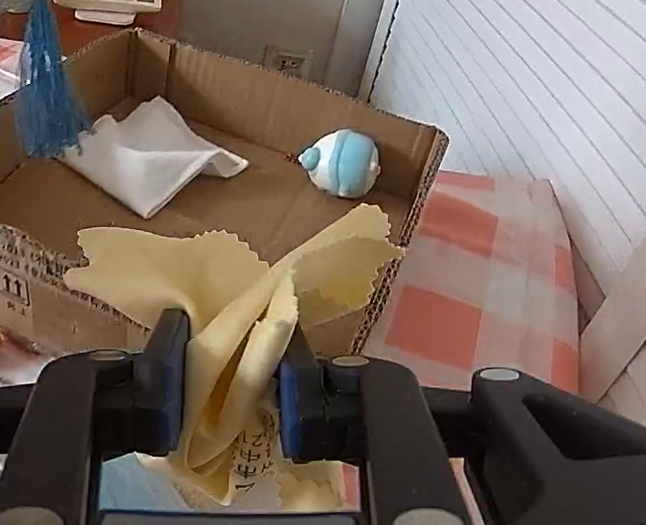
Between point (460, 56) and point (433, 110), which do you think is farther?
point (433, 110)

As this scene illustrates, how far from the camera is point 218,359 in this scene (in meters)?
0.120

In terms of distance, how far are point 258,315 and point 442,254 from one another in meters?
0.363

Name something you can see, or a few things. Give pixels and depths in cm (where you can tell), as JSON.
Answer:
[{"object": "folded white cloth", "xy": [153, 157], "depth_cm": 42.0}, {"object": "crumpled pale yellow cloth", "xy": [254, 303]}]

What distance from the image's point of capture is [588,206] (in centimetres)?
53.1

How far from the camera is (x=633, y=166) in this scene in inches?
18.81

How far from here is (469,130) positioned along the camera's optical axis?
30.03 inches

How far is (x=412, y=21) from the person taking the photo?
94.5 centimetres

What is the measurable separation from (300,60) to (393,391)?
1.122 meters

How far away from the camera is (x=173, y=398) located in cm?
9.7

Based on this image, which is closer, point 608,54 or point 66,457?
point 66,457

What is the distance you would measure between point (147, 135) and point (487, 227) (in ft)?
0.858

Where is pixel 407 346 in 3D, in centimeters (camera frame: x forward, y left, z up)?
(40.4, -5.1, -5.0)

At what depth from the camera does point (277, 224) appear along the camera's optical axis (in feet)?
1.459

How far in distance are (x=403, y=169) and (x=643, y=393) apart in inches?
9.11

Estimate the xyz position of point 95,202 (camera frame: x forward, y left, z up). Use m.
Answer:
(0.408, 0.142, 0.036)

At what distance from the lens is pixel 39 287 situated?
0.301 m

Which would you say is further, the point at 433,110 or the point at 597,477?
the point at 433,110
